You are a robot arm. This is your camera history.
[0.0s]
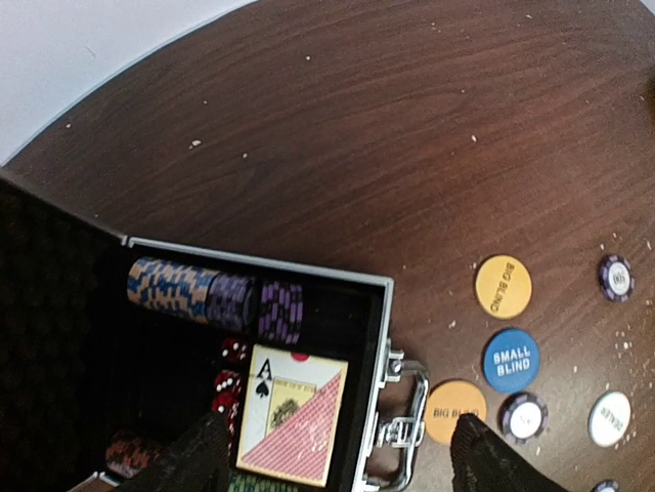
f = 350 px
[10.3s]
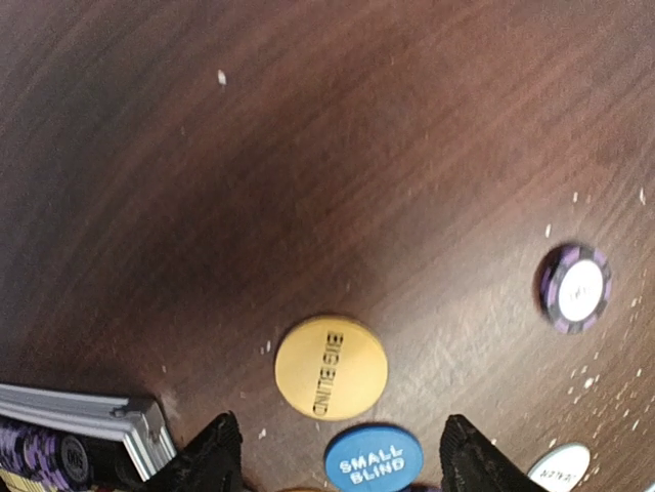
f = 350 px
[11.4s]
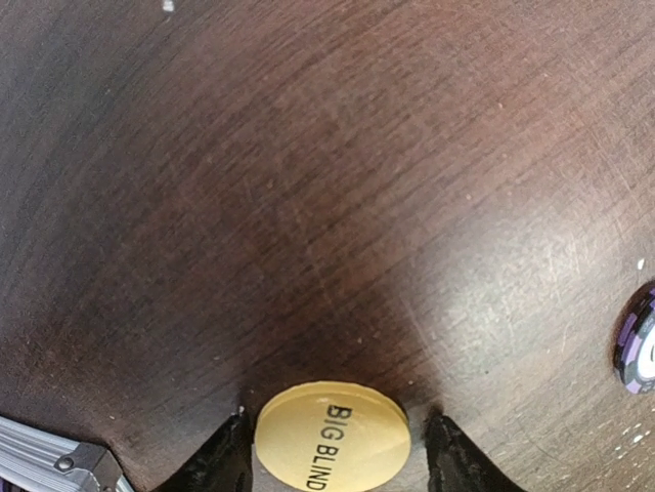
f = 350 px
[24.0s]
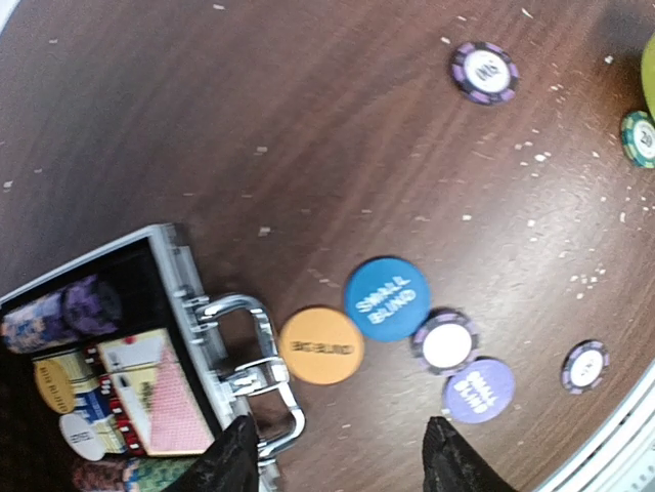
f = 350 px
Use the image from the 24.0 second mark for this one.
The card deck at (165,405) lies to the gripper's left.
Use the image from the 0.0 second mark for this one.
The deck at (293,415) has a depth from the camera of 211 millimetres.
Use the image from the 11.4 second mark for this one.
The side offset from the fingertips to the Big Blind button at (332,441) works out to 2 millimetres left.
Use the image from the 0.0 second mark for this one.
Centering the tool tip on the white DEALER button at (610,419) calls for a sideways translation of 232 millimetres right.
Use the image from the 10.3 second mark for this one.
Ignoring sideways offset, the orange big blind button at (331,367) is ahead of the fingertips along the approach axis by 44 millimetres.
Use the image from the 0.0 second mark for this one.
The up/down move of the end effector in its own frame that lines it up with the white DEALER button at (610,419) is 125 millimetres down.
